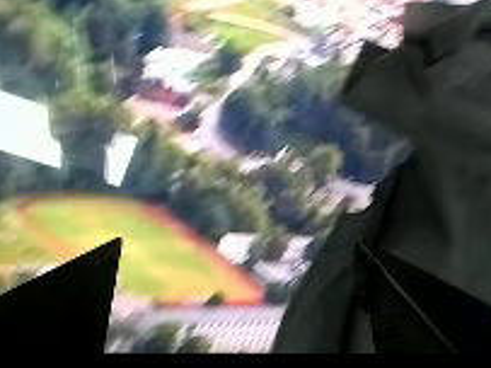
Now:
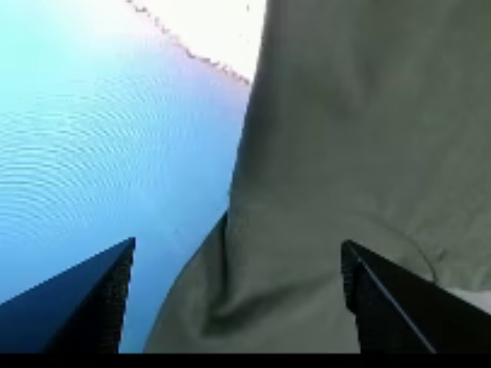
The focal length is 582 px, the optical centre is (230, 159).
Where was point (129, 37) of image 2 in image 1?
[164, 318]
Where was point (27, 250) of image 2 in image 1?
out of view
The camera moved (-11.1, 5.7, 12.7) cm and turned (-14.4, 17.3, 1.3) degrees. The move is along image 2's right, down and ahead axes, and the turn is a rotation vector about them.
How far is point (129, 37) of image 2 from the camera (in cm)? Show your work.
Same point in image 1: (164, 318)
Lens distortion: small
With the camera's turn undone = (164, 318) rotated by (14.4, -17.3, -1.3) degrees = (-19, 177)
Disparity in x = -19 - 129 = -148 px
Pixels from centre = -19 - 230 = -249 px
Depth = (focal length * move right - pixels from centre * move ahead) / disparity = (582 * (-11.1) - (-249) * 12.7) / (-148) = (-6460.2 - (-3162.3)) / (-148) = -3297.9 / (-148) = 22.3 cm
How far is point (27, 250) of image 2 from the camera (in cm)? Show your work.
Same point in image 1: out of view, so can't triangulate
Depth by eye: about 24.0 cm
